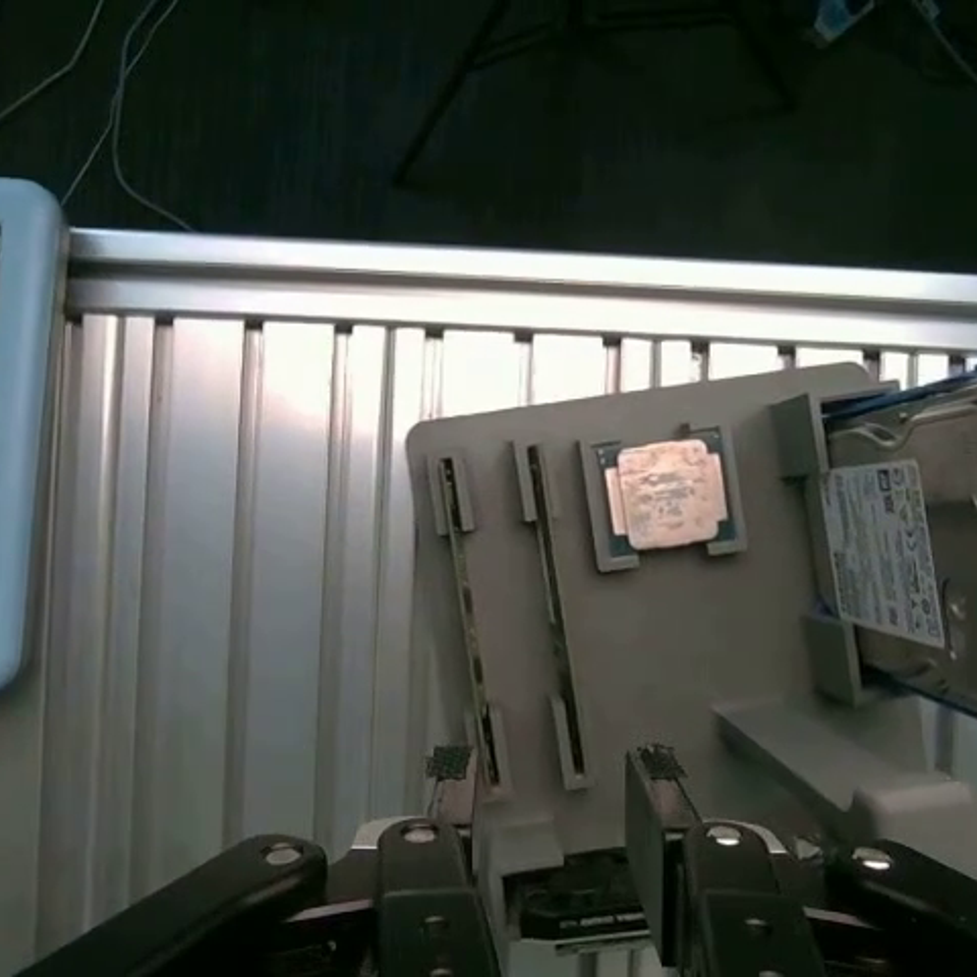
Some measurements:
Measure the width of the processor chip at (672, 479) from the image. Give it in cm.
Answer: 4.5
What's the distance to the processor chip at (672, 479) from the camera position? Give it in cm.
Answer: 33.7
